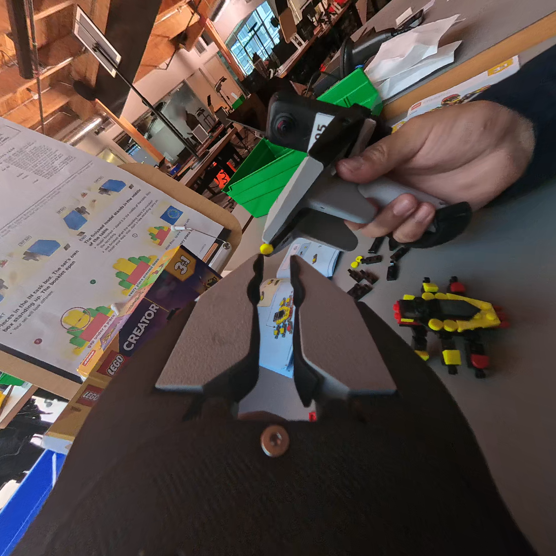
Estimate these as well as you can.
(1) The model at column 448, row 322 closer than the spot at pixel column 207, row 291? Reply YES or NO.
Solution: NO.
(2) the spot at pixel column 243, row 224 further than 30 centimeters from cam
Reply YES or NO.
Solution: YES.
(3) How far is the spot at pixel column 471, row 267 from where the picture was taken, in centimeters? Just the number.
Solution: 19
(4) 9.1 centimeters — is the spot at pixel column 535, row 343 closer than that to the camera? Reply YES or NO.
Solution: NO.
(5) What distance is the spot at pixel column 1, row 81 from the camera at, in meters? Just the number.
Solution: 3.74
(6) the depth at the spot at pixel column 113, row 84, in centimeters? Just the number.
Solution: 485
